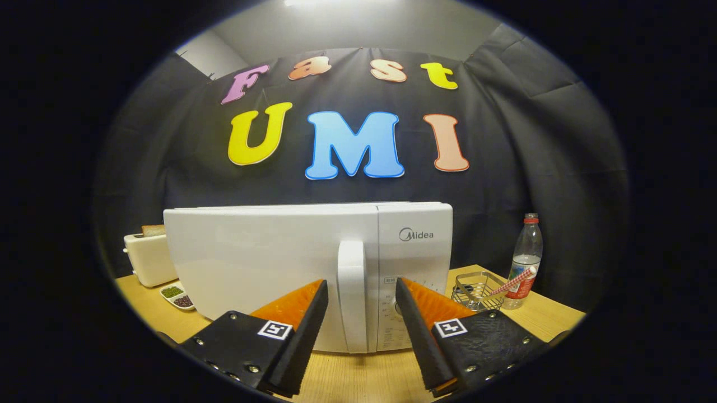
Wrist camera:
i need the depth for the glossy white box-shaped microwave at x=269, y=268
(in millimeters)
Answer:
145mm.
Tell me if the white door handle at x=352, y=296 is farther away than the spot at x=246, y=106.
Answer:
No.
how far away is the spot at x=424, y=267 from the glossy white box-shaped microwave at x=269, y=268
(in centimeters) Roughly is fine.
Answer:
14cm.
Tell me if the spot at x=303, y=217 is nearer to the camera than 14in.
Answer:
Yes.
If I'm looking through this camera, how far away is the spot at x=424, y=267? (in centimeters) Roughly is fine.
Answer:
15cm.
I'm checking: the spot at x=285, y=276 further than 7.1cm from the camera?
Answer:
Yes.
